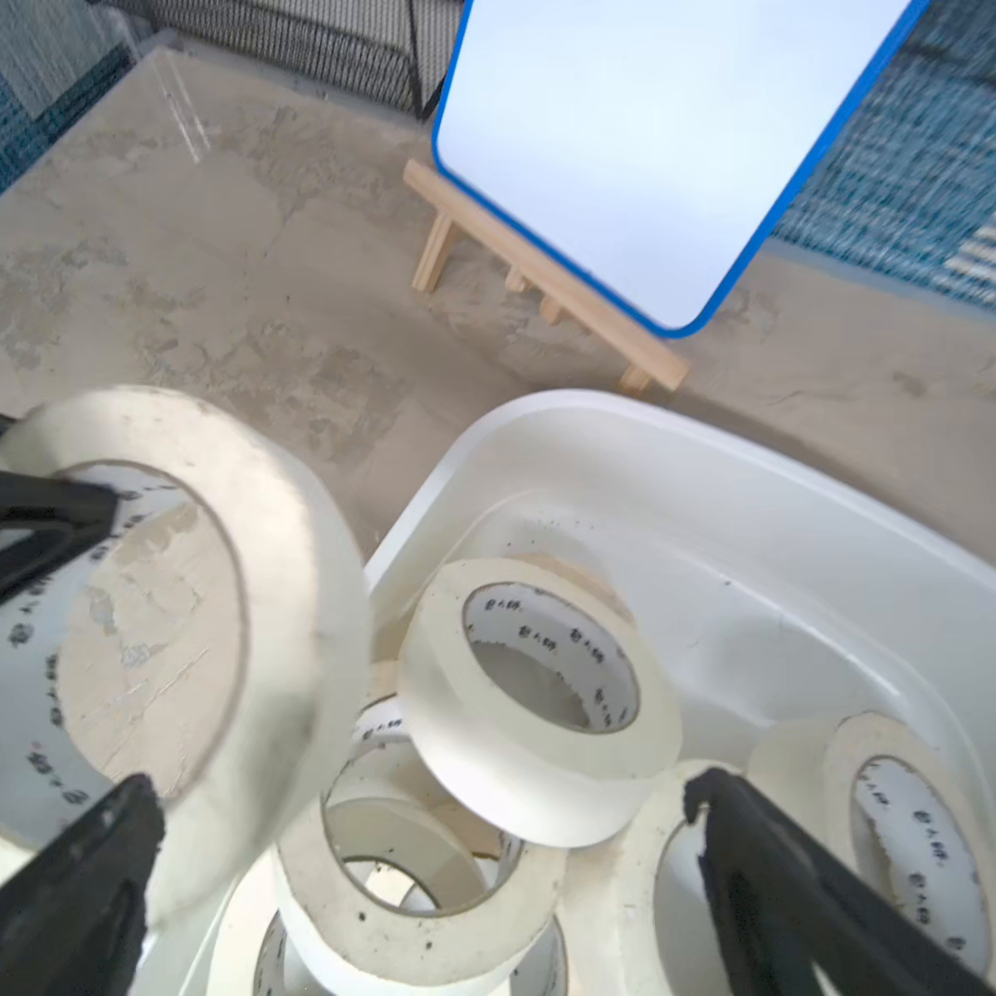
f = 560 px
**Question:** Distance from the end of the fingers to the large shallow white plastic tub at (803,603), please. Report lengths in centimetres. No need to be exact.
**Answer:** The fingertips are 32cm from the large shallow white plastic tub at (803,603).

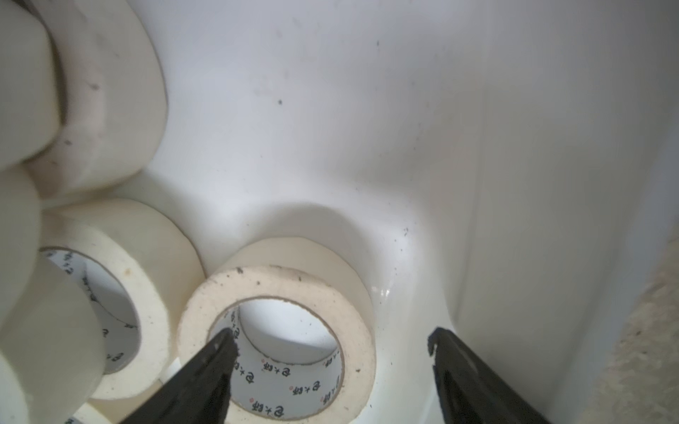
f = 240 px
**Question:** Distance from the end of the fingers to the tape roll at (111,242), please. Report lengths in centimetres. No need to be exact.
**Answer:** The fingertips are 13cm from the tape roll at (111,242).

